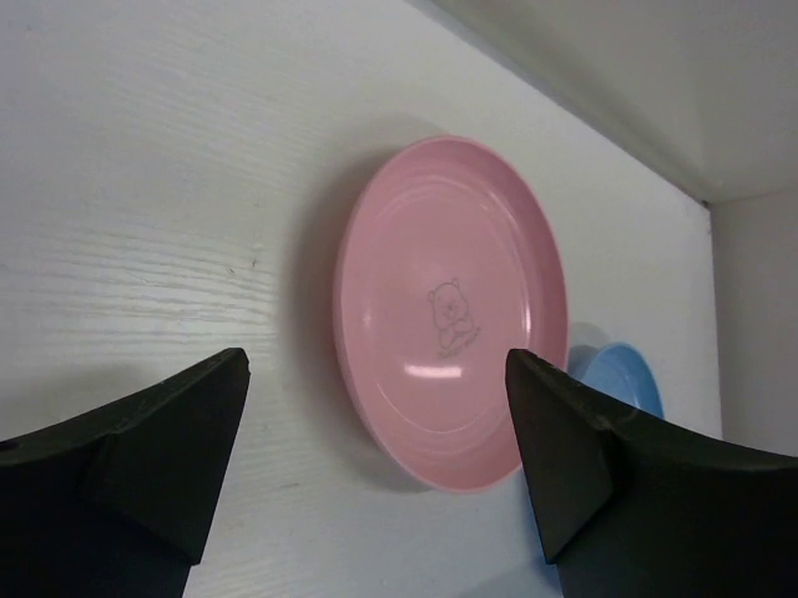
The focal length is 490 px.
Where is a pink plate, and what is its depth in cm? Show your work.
Position in the image: (450, 280)
Opposite edges: (450, 137), (450, 490)
Span in pixels = 490 − 137 = 353 px
Physical span ≈ 19.3 cm
Distance = focal length × physical span / span in pixels = 490 × 19.3 / 353 = 26.8 cm
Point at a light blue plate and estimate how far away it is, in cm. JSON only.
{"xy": [616, 370], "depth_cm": 44.1}
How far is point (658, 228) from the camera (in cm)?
55.6
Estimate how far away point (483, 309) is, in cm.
31.3
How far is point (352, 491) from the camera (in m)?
0.241
